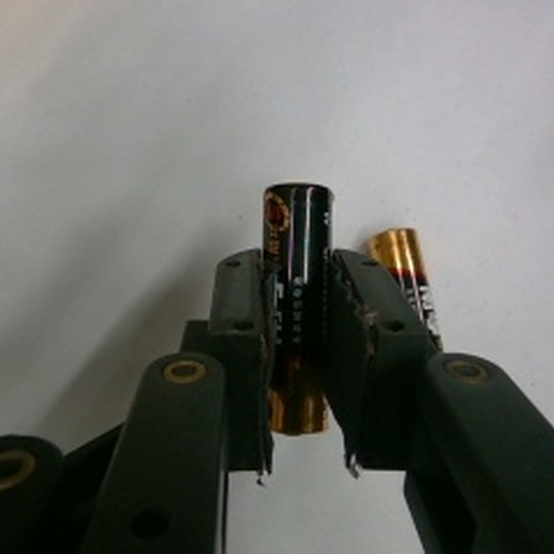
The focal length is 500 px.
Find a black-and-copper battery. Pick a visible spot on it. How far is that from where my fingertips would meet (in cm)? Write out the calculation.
Where the fingertips would meet: pixel (294, 306), depth ≈ 11.2 cm
Black-and-copper battery: pixel (298, 201), depth ≈ 9.0 cm
Ahead = object depth - fingertip depth = 9.0 - 11.2 = -2.2 cm
Right of the fingertips ≈ -0.1 cm
Down from the fingertips ≈ -2.0 cm
Straight-line distance = sqrt(ahead^2 + right^2 + down^2) = sqrt((-2.2)^2 + (-0.1)^2 + (-2.0)^2) = 3.0 cm
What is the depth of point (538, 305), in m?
0.15
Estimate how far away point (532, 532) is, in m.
0.05
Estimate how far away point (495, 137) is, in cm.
16.4
